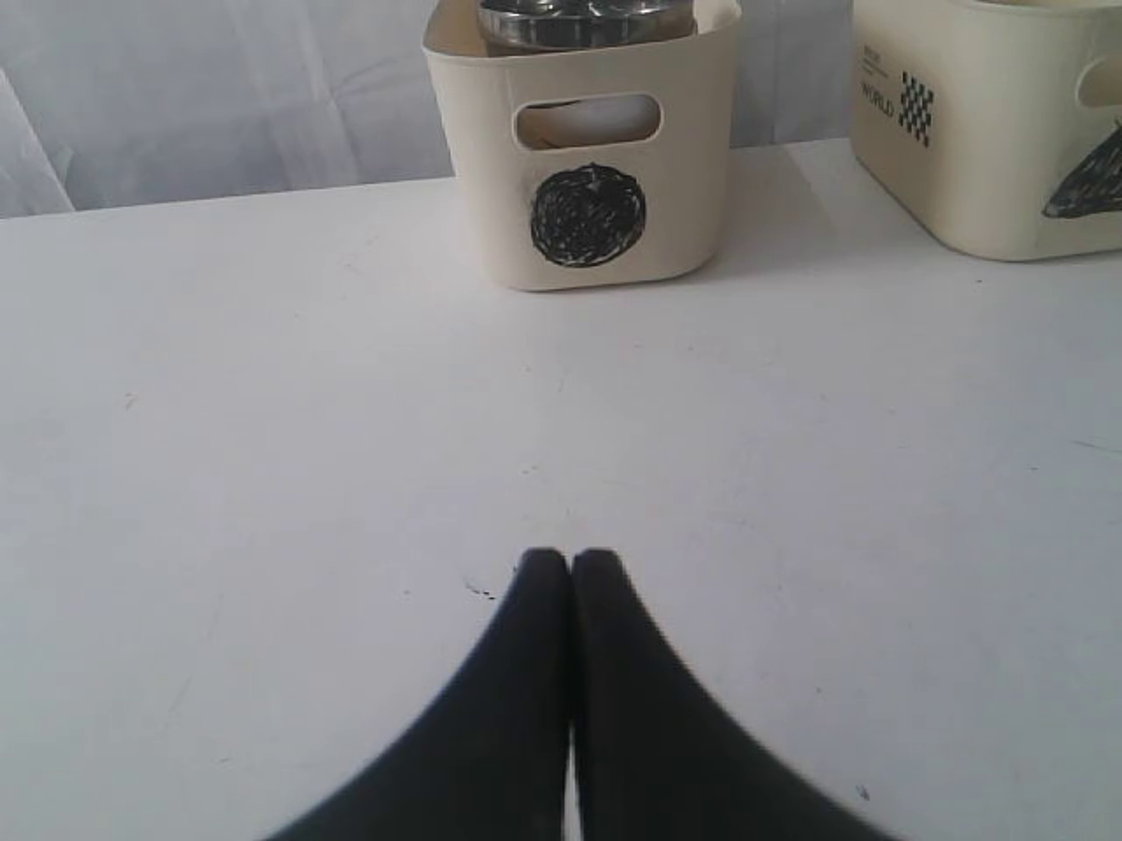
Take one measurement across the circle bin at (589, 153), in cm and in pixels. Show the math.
Physical span ~ 15.5 cm
Edge pixels: (449, 145), (728, 145)
Span in the image = 728 - 449 = 279 px
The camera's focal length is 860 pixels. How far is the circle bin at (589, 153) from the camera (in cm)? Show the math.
Distance = focal length * physical span / span in the image = 860 * 15.5 / 279 = 47.8 cm
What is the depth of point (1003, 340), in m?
0.446
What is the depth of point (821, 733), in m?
0.272
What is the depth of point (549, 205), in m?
0.487
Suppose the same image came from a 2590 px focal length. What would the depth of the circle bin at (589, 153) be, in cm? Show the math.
Distance = focal length * physical span / span in the image = 2590 * 15.5 / 279 = 143.9 cm
